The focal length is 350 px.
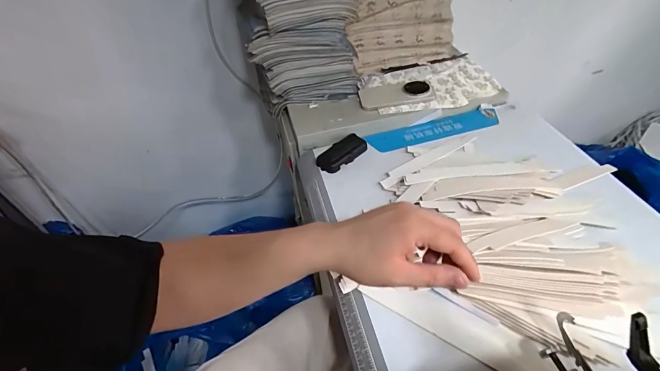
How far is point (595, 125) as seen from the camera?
147.7 centimetres

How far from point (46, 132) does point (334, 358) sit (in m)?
0.890

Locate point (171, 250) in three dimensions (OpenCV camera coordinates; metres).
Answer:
(-0.165, 0.067, 0.362)

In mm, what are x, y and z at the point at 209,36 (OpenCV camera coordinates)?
(-259, -320, 749)

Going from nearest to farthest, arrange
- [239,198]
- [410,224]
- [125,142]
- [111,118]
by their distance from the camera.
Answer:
[410,224]
[111,118]
[125,142]
[239,198]

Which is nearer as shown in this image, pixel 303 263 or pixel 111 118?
pixel 303 263

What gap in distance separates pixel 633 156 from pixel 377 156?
1.186m

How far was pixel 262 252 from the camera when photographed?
0.349 meters

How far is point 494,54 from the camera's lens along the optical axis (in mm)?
1169

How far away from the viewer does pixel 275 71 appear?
2.333ft

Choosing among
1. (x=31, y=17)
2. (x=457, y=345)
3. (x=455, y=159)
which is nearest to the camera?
(x=457, y=345)

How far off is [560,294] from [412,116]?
429mm

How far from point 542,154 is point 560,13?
751mm

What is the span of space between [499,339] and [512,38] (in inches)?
40.91

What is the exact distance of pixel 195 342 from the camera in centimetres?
113.1

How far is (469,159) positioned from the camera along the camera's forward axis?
667mm

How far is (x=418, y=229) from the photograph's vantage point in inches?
12.33

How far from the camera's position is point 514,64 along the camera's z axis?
1.225 m

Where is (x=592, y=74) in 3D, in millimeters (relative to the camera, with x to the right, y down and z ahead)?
(976, -415, 1296)

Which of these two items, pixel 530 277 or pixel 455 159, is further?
pixel 455 159

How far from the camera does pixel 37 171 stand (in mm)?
956

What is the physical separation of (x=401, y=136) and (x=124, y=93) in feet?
2.095

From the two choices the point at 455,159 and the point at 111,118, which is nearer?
the point at 455,159
